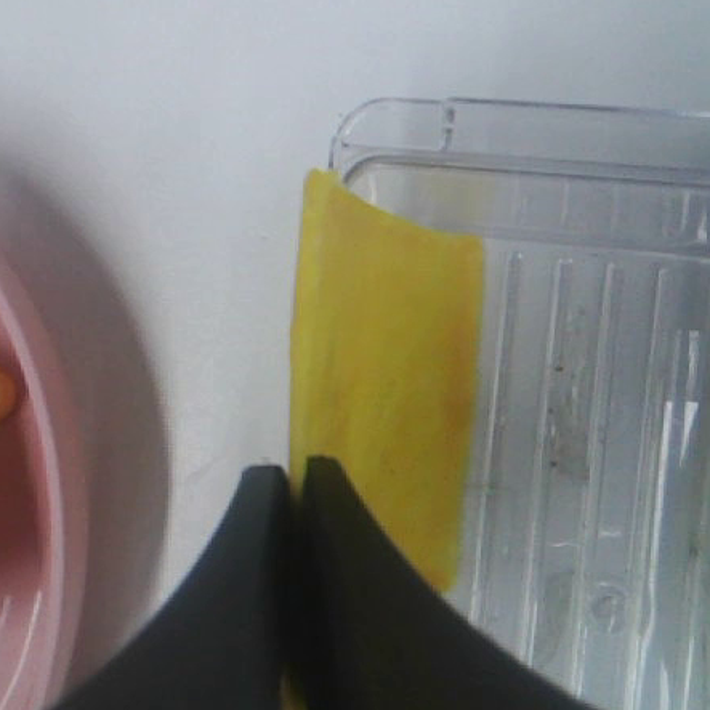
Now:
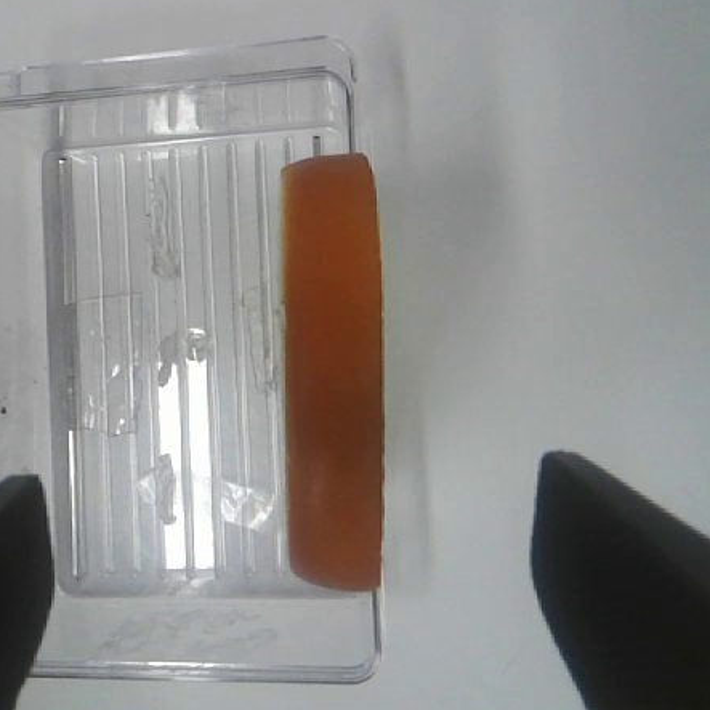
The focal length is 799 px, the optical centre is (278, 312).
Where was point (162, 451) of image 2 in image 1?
out of view
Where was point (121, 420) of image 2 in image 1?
hidden
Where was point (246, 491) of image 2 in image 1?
out of view
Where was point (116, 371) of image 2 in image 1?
hidden
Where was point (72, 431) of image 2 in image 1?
hidden
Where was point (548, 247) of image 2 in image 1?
out of view
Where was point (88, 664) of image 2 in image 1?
out of view
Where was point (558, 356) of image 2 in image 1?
out of view
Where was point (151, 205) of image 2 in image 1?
[559, 350]
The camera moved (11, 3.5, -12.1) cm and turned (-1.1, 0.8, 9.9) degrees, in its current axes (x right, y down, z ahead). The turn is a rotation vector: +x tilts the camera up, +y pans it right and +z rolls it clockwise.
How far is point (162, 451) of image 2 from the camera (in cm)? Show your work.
Match in image 1: out of view, so can't triangulate
Depth: about 30.0 cm
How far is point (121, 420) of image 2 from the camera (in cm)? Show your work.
Match in image 1: hidden, so can't triangulate
Depth: about 30.3 cm
